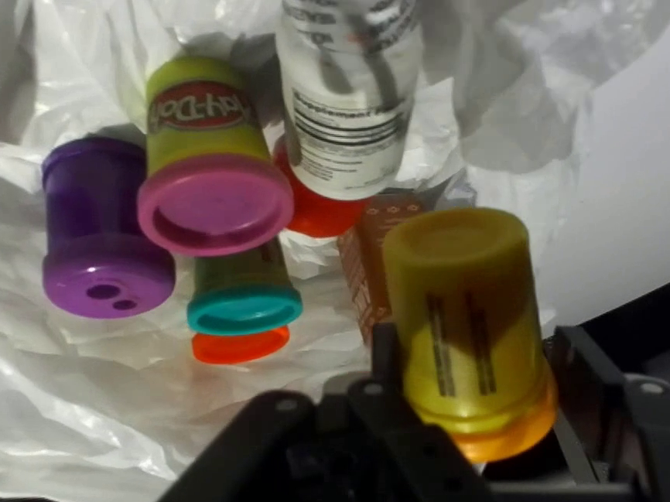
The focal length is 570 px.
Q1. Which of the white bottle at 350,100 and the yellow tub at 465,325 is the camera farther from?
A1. white bottle

